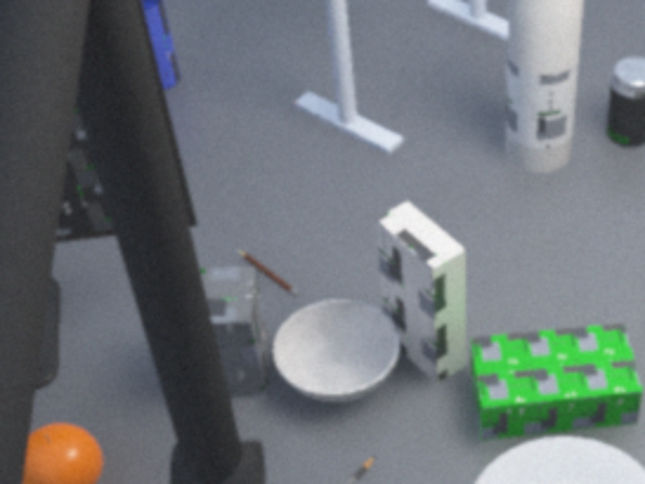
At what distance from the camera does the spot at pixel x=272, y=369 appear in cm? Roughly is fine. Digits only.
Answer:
136
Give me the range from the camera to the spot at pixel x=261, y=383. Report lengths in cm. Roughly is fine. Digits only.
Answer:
132
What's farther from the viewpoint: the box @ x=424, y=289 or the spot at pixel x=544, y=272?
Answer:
spot at pixel x=544, y=272
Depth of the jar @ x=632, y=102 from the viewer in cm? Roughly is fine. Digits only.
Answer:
152
